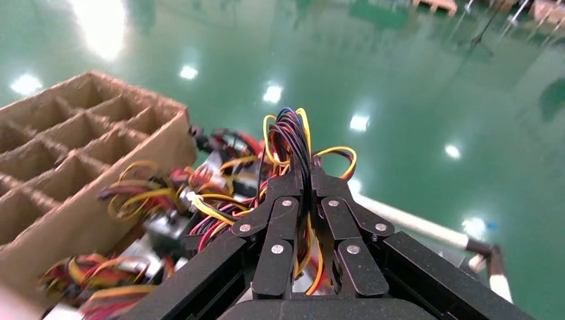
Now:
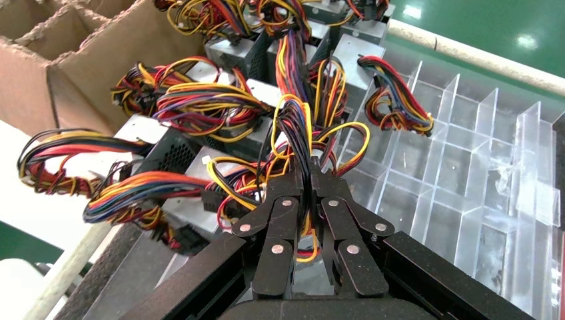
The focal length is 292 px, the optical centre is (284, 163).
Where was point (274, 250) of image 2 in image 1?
on the gripper
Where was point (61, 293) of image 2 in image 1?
out of view
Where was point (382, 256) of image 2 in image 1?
on the gripper
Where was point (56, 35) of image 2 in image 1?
out of view
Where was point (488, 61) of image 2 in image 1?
[397, 216]
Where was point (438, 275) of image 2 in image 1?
on the gripper
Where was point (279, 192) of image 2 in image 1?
on the gripper
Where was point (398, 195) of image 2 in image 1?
out of view
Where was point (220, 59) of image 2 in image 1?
[156, 236]
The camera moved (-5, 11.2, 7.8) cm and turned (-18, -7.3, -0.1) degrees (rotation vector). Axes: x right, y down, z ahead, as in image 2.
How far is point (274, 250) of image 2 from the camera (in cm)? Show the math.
In image 1: it moves with the camera, so can't triangulate
Depth: about 9.0 cm
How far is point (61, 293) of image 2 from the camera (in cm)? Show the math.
In image 1: out of view, so can't triangulate
Depth: about 32.8 cm
